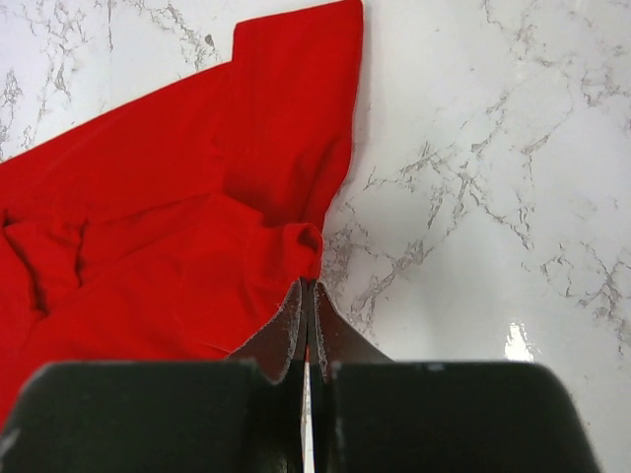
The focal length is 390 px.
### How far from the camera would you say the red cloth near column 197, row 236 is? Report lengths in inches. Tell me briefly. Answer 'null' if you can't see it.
Roughly 11.4 inches.

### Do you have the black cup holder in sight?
No

